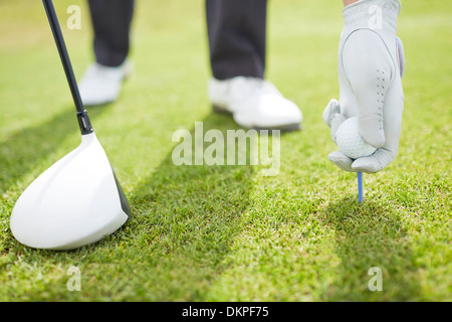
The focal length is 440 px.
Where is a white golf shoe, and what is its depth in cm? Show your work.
Position in the image: (254, 104)
Edges: (208, 87), (301, 120)
Size in pixels = √((301 − 208)² + (120 − 87)²) = 99 px
True size ≈ 18.2 cm
Distance from the camera = focal length × true size / size in pixels = 440 × 18.2 / 99 = 80.9 cm
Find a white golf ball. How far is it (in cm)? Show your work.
Position in the image: (352, 140)
Edges: (342, 123), (363, 156)
Size in pixels = √((363 − 342)² + (156 − 123)²) = 39 px
True size ≈ 4.1 cm
Distance from the camera = focal length × true size / size in pixels = 440 × 4.1 / 39 = 46.3 cm
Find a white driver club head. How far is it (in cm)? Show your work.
Position in the image: (71, 201)
Edges: (20, 242), (111, 169)
Size in pixels = √((111 − 20)² + (242 − 169)²) = 117 px
True size ≈ 12.5 cm
Distance from the camera = focal length × true size / size in pixels = 440 × 12.5 / 117 = 47.0 cm
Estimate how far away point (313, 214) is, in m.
0.505
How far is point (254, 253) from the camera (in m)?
0.453
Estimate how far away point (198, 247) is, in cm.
46.9
